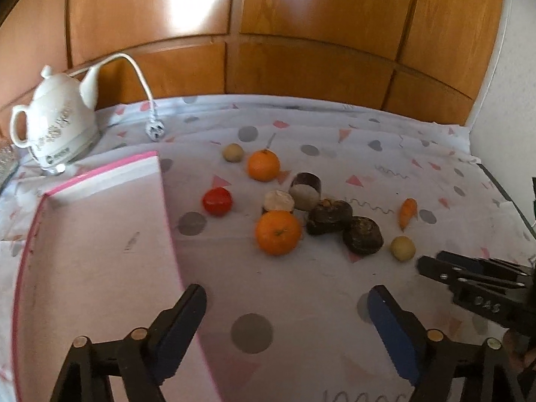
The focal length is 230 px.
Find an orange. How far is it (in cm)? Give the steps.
Pixel: (279, 229)
Edge pixels: (255, 233), (301, 233)
Size in pixels = 301 - 255 = 46 px
Actual size ≈ 3.9 cm
Depth = focal length × actual size / size in pixels = 230 × 3.9 / 46 = 19.5 cm
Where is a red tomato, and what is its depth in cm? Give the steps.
Pixel: (216, 202)
Edge pixels: (207, 191), (228, 211)
Size in pixels = √((228 - 207)² + (211 - 191)²) = 29 px
Actual size ≈ 2.8 cm
Depth = focal length × actual size / size in pixels = 230 × 2.8 / 29 = 22.2 cm
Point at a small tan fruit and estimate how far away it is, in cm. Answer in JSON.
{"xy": [401, 247], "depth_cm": 21.4}
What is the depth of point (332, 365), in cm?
14.2
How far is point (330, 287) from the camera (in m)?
0.189
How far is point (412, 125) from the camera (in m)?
0.508
